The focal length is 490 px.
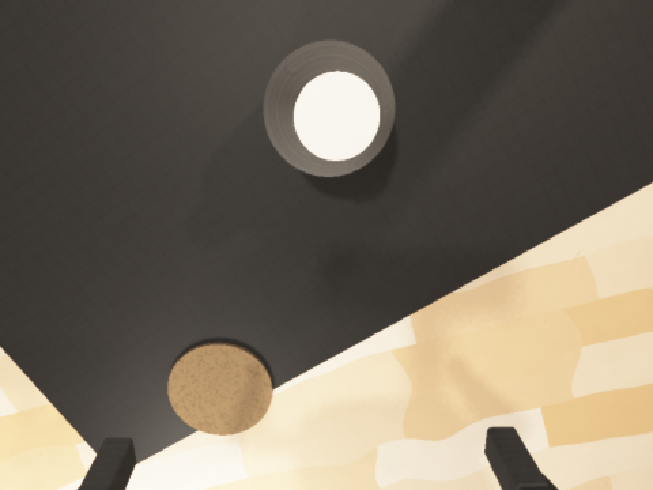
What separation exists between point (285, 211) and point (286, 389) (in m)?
0.16

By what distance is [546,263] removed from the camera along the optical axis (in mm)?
402

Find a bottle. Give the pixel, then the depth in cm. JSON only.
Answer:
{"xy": [328, 108], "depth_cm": 17.1}

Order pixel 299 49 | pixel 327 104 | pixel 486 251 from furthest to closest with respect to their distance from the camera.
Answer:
pixel 486 251, pixel 299 49, pixel 327 104

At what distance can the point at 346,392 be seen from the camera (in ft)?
1.41

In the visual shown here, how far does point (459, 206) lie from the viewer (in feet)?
1.26

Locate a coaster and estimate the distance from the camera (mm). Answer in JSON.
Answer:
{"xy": [219, 388], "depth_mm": 419}

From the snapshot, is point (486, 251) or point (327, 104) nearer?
point (327, 104)

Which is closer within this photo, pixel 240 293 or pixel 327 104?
pixel 327 104

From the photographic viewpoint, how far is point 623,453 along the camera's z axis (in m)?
0.46

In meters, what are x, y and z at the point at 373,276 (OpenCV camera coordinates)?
(0.037, 0.026, 0.399)

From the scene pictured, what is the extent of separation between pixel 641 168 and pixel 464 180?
0.13 m

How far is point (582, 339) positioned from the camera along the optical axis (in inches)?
16.68

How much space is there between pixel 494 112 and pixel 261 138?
17.1cm

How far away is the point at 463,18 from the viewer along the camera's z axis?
345 millimetres

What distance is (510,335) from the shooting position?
0.42m

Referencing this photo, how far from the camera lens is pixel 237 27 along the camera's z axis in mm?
340

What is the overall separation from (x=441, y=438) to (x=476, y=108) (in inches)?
11.31

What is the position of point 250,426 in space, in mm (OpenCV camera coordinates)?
(-67, 160, 432)
